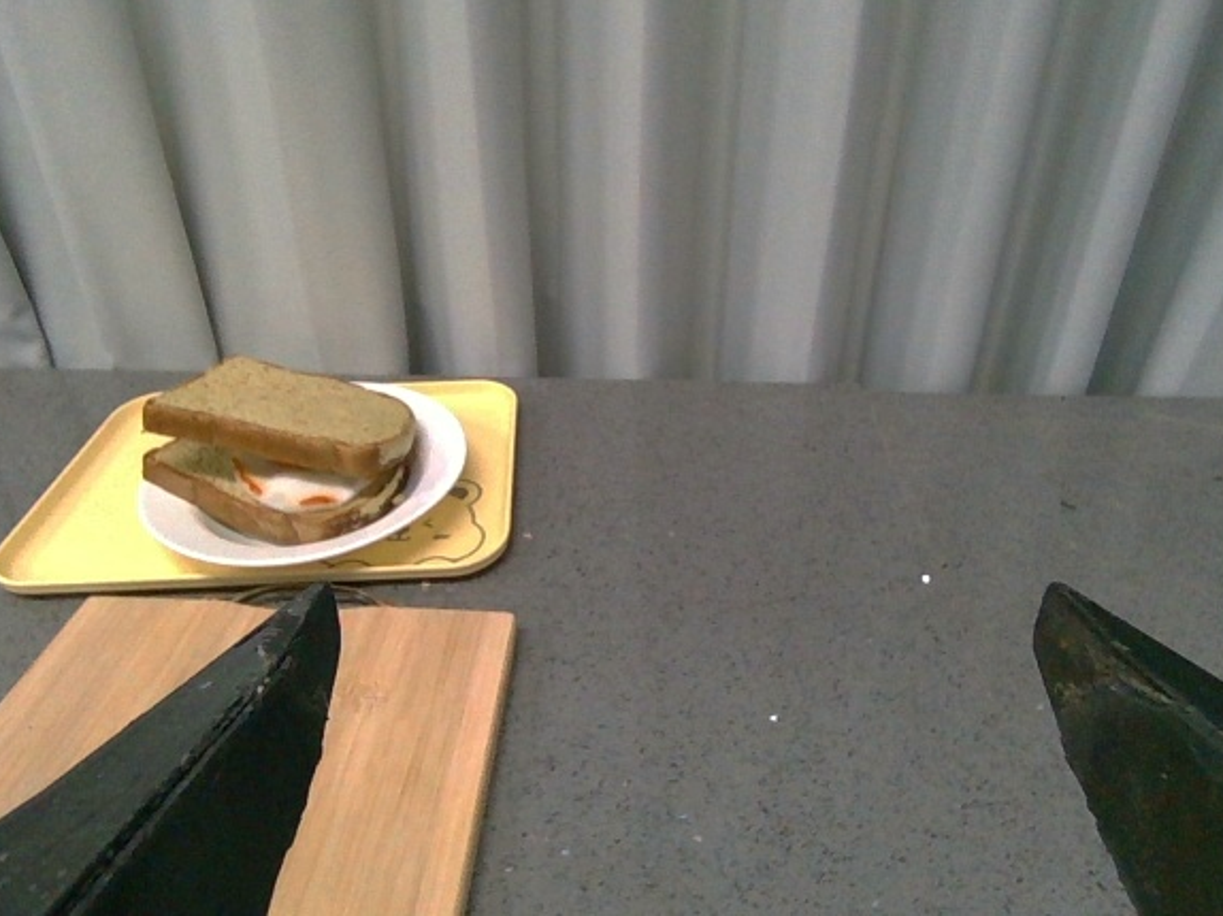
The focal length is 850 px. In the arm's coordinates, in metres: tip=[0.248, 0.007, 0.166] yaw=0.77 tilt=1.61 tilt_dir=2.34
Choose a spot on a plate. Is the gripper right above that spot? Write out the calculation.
Plate: pixel (425, 476)
Spot straight below the gripper: below the image
Offset right in the image: about -0.122 m
Offset up in the image: about 0.372 m
Image right, in the arm's axes = (cos(yaw), sin(yaw)) = (cos(0.77), sin(0.77)) = (0.718, 0.696)
Image up, in the arm's axes = (-sin(yaw), cos(yaw)) = (-0.696, 0.718)
Move = offset right * image right + offset up * image up = -0.122 * (0.718, 0.696) + 0.372 * (-0.696, 0.718) = (-0.347, 0.182) m
New position = tip + move = (0.248, 0.007) + (-0.347, 0.182) = (-0.099, 0.189) m
Distance to move = sqrt((-0.347)^2 + 0.182^2) = 0.392 m
Lined up (within 0.02 m)? 0.392 >= 0.02, so no
